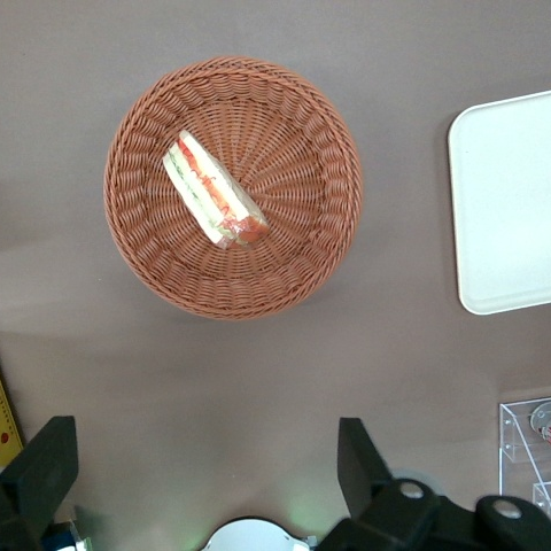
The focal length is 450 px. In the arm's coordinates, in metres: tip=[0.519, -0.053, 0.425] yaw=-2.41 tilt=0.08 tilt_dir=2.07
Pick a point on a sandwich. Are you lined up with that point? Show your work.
Sandwich: pixel (214, 194)
Going straight down, the gripper lands at: (238, 243)
Gap right in the picture ≈ -0.022 m
Gap up in the picture ≈ 0.065 m
Picture right, in the arm's axes = (cos(yaw), sin(yaw)) = (cos(-2.41), sin(-2.41)) = (-0.744, -0.668)
Picture up, in the arm's axes = (-sin(yaw), cos(yaw)) = (0.668, -0.744)
Move = gap right × picture right + gap up × picture up = -0.022 × (-0.744, -0.668) + 0.065 × (0.668, -0.744) = (0.060, -0.034) m
Goal = tip + move = (0.519, -0.053) + (0.060, -0.034) = (0.579, -0.087) m
Length of the move = √(0.060² + (-0.034)²) = 0.069 m
Lined up (within 0.02 m)? 0.069 ≥ 0.02, so no
